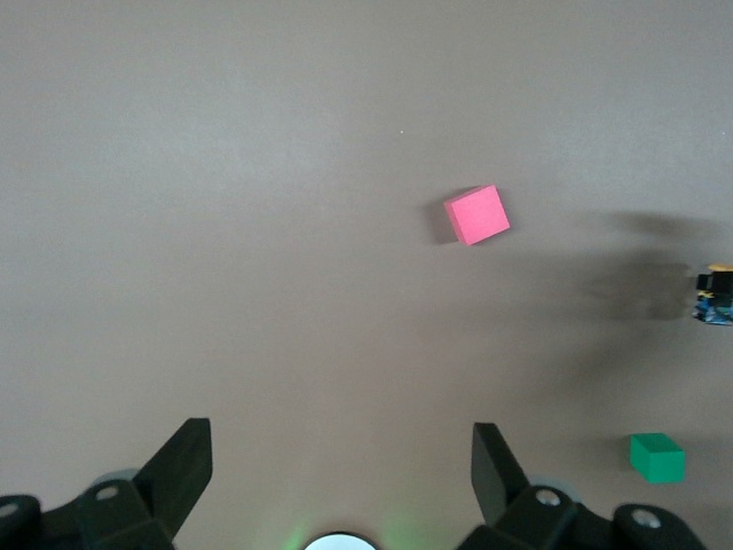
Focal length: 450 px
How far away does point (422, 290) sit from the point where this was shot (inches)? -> about 25.3 in
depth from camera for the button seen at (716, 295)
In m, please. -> about 0.520 m
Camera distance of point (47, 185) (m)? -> about 0.624 m
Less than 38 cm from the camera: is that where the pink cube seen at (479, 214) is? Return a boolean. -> false
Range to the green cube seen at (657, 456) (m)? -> about 0.635 m
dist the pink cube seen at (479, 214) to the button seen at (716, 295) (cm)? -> about 29.2 cm
